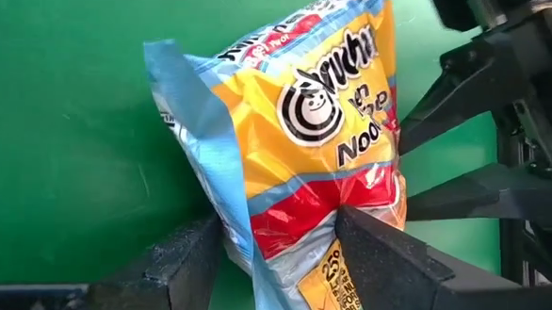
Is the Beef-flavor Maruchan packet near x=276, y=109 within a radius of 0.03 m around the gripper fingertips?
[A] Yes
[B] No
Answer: B
